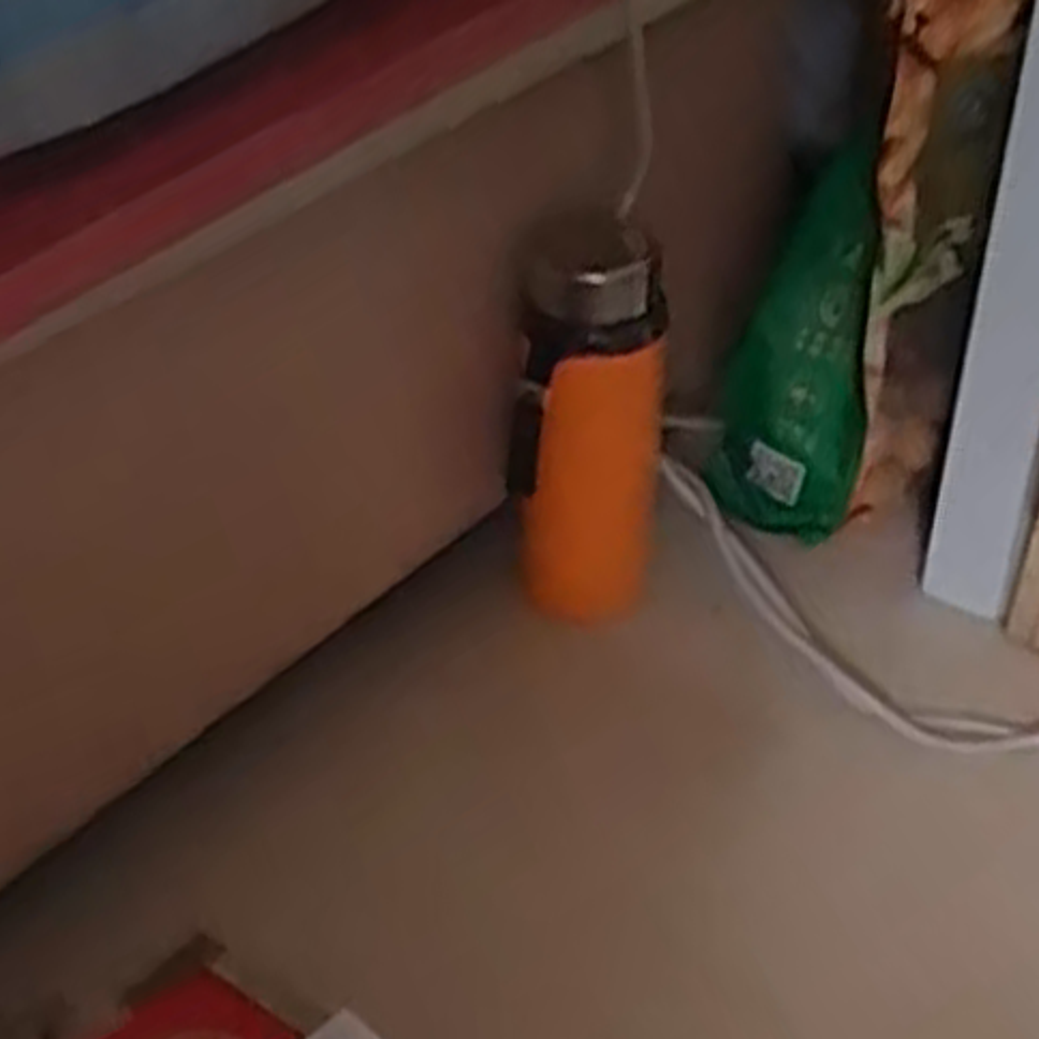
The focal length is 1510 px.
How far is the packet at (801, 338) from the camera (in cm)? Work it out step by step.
Opposite edges: (852, 139), (770, 532)
Physical size ≈ 23.8 cm
Apparent size = √((852 - 770)² + (532 - 139)²) = 401 px
Distance from the camera = focal length · physical size / apparent size = 1510 · 23.8 / 401 = 89.6 cm
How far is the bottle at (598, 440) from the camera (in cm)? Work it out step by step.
Opposite edges: (601, 208), (572, 620)
Physical size ≈ 23.0 cm
Apparent size = √((601 - 572)² + (620 - 208)²) = 413 px
Distance from the camera = focal length · physical size / apparent size = 1510 · 23.0 / 413 = 84.1 cm
